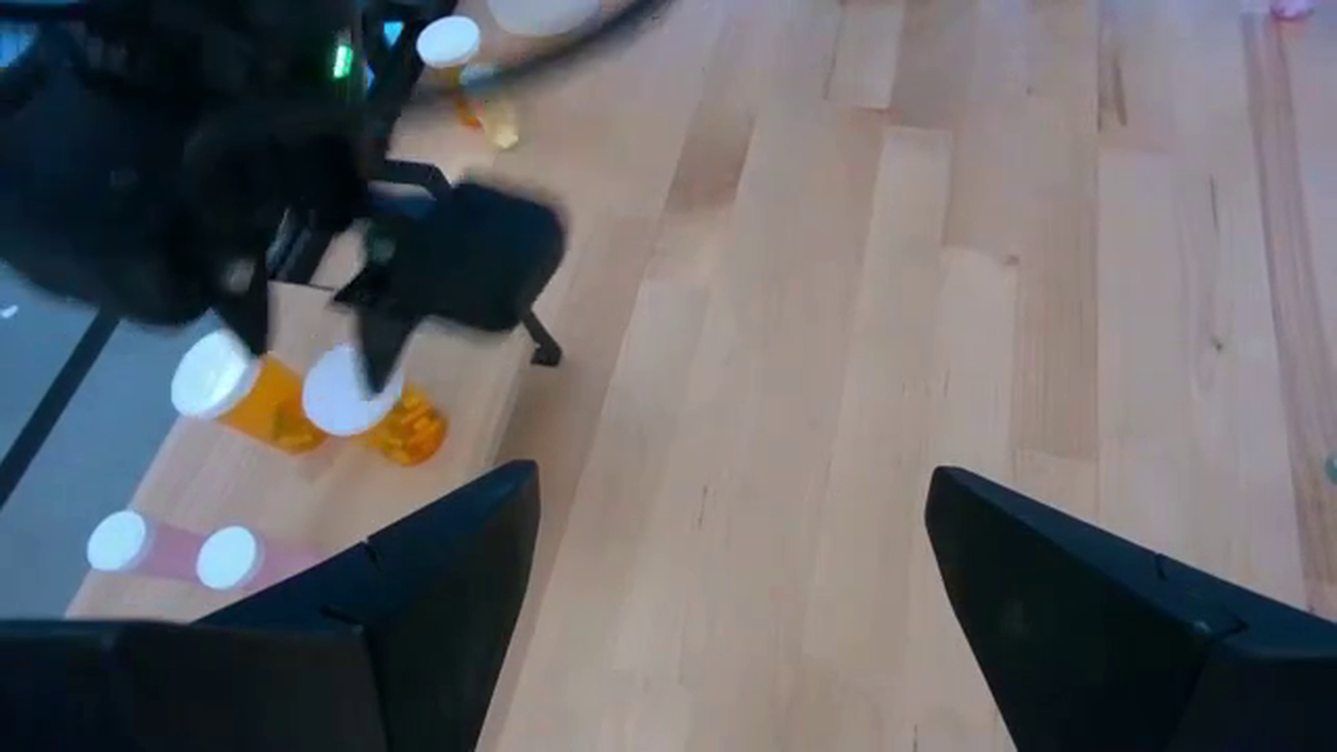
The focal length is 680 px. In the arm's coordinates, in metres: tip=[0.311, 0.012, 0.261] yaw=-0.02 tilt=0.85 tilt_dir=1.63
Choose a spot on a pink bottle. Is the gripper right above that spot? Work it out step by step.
Pink bottle: pixel (136, 544)
Going straight down, the gripper lands at: (744, 667)
Offset right in the image ≈ -0.269 m
Offset up in the image ≈ 0.044 m
Image right, in the arm's axes = (cos(yaw), sin(yaw)) = (cos(-0.02), sin(-0.02)) = (1.000, -0.020)
Image up, in the arm's axes = (-sin(yaw), cos(yaw)) = (0.020, 1.000)
Move = offset right × image right + offset up × image up = -0.269 × (1.000, -0.020) + 0.044 × (0.020, 1.000) = (-0.268, 0.049) m
Goal = tip + move = (0.311, 0.012) + (-0.268, 0.049) = (0.043, 0.061) m
Distance to move = √((-0.268)² + 0.049²) = 0.272 m
Lined up (within 0.02 m)? 0.272 ≥ 0.02, so no
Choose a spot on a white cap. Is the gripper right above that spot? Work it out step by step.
White cap: pixel (216, 374)
Going straight down, the gripper lands at: (744, 667)
Offset right in the image ≈ -0.245 m
Offset up in the image ≈ 0.121 m
Image right, in the arm's axes = (cos(yaw), sin(yaw)) = (cos(-0.02), sin(-0.02)) = (1.000, -0.020)
Image up, in the arm's axes = (-sin(yaw), cos(yaw)) = (0.020, 1.000)
Move = offset right × image right + offset up × image up = -0.245 × (1.000, -0.020) + 0.121 × (0.020, 1.000) = (-0.243, 0.126) m
Goal = tip + move = (0.311, 0.012) + (-0.243, 0.126) = (0.068, 0.138) m
Distance to move = √((-0.243)² + 0.126²) = 0.274 m
Lined up (within 0.02 m)? 0.274 ≥ 0.02, so no
